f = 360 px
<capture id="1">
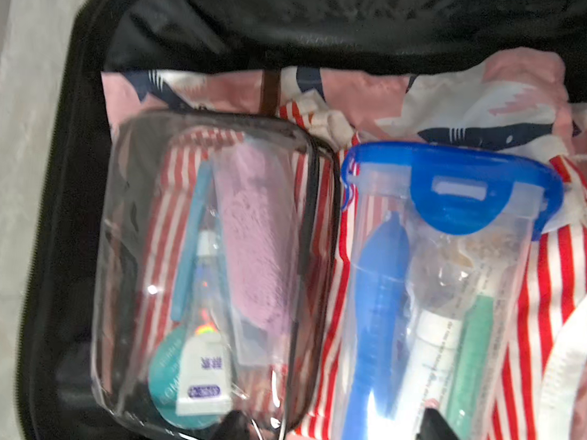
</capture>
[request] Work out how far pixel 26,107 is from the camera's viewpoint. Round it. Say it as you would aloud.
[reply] fifty-three centimetres
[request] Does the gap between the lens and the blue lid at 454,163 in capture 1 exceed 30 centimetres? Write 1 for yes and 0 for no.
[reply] 0
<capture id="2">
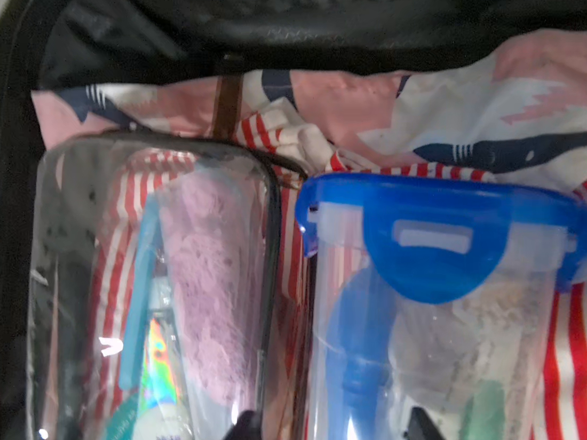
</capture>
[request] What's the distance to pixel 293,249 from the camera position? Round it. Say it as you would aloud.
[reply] seventeen centimetres
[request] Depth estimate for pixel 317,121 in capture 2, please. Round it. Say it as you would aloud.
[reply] eighteen centimetres
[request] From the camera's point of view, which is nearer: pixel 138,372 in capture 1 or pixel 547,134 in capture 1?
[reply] pixel 547,134 in capture 1
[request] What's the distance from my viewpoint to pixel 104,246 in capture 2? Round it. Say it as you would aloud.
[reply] twenty centimetres
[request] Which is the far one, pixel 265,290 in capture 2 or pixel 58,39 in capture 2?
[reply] pixel 58,39 in capture 2
